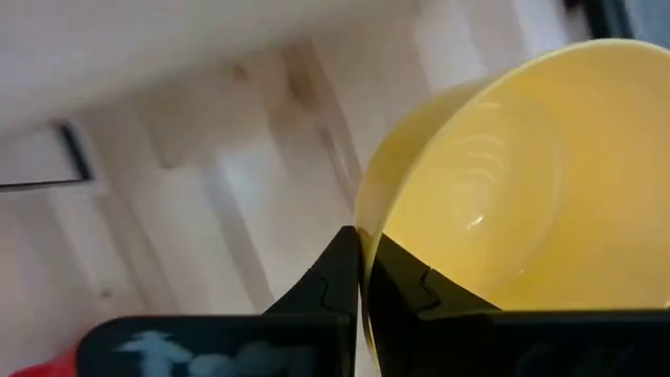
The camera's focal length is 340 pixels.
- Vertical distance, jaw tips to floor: 16.2 cm
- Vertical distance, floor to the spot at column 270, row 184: 0.0 cm
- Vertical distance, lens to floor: 26.9 cm
